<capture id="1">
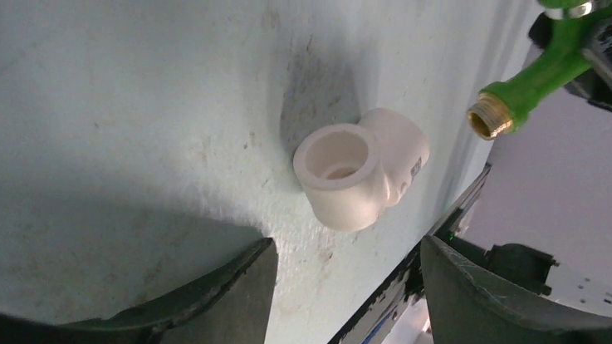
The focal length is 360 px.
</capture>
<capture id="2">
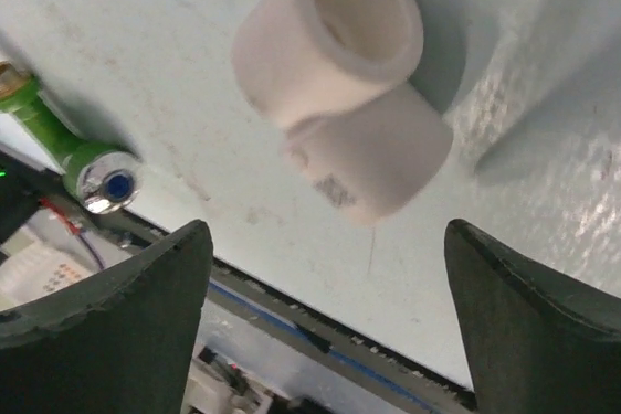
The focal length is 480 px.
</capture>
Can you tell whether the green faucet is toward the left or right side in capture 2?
left
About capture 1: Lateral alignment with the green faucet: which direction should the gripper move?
right
